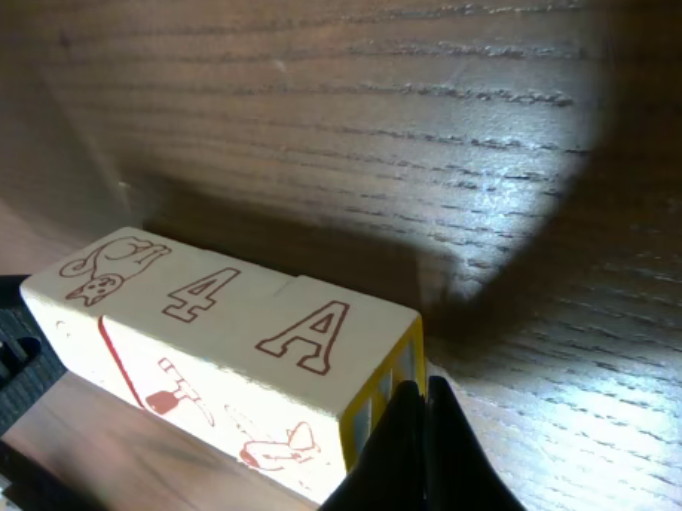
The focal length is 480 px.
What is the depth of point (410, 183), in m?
0.081
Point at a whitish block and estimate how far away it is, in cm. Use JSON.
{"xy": [262, 355], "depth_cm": 8.7}
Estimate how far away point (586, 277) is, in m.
0.074
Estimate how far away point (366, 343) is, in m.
0.088
